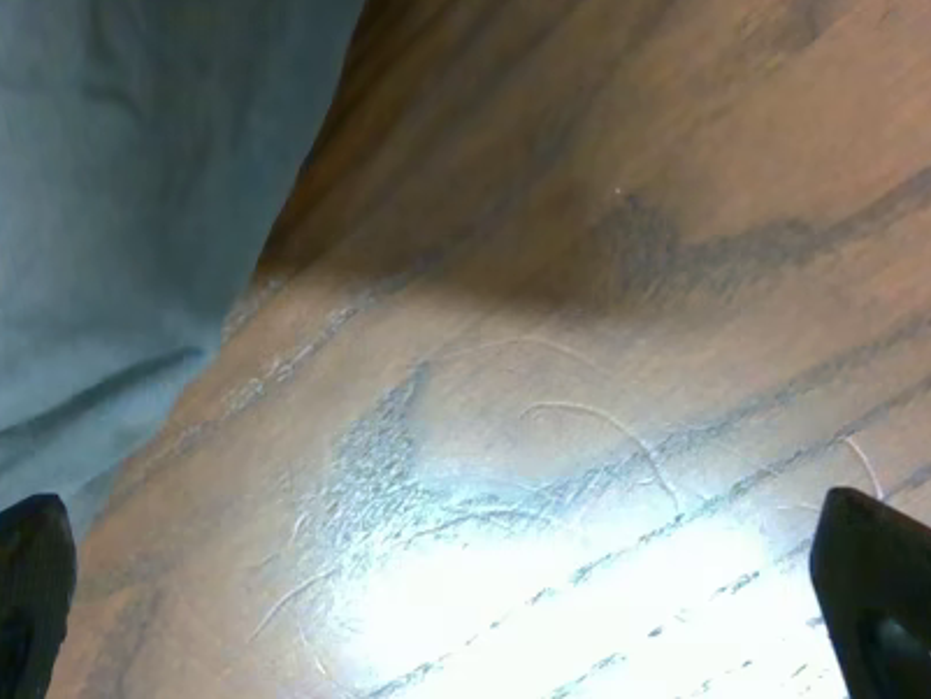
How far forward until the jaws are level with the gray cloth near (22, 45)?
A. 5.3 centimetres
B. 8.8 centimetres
B
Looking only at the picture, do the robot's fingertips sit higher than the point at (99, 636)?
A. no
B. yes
B
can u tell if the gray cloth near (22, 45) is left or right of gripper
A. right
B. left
B
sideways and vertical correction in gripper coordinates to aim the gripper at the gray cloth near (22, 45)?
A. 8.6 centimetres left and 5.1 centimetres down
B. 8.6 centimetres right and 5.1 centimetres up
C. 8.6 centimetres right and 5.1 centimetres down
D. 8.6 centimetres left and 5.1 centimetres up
D
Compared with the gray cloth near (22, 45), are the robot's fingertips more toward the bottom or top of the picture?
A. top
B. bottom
B
